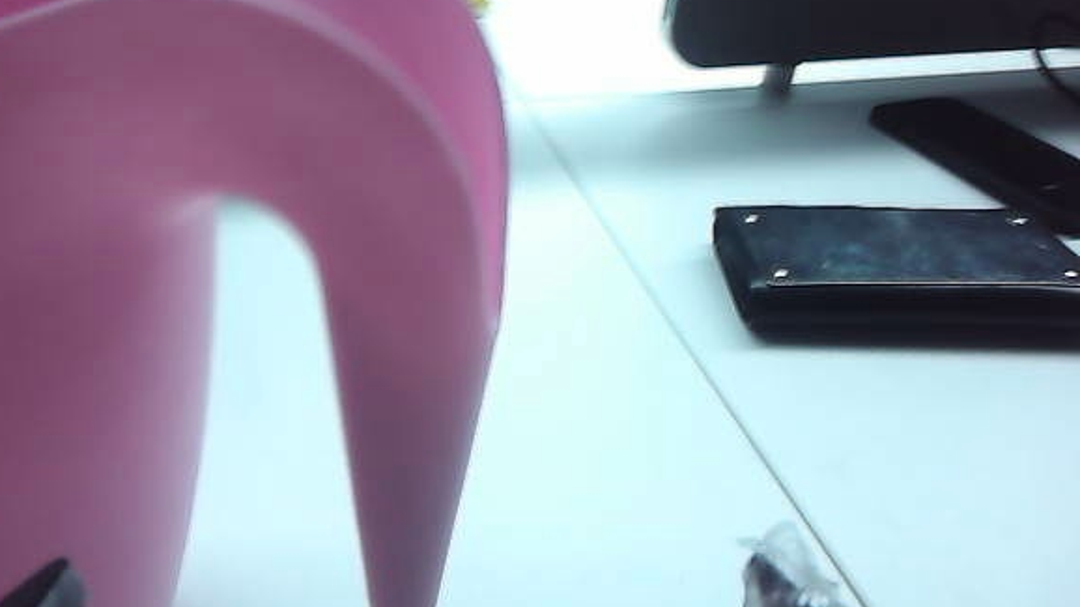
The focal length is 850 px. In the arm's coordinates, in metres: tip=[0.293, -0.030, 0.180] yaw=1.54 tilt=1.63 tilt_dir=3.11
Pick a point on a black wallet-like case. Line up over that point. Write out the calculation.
Black wallet-like case: at (903, 269)
Going straight down, the gripper lands: below the picture
Error right in the picture ~ 0.197 m
Error up in the picture ~ 0.278 m
Picture right, in the arm's axes = (cos(yaw), sin(yaw)) = (cos(1.54), sin(1.54)) = (0.031, 1.000)
Picture up, in the arm's axes = (-sin(yaw), cos(yaw)) = (-1.000, 0.031)
Move = error right * picture right + error up * picture up = 0.197 * (0.031, 1.000) + 0.278 * (-1.000, 0.031) = (-0.272, 0.206) m
Target = tip + move = (0.293, -0.030) + (-0.272, 0.206) = (0.021, 0.176) m
Length of the move = sqrt((-0.272)**2 + 0.206**2) = 0.341 m
Lined up already (within 0.02 m)? 0.341 >= 0.02, so no
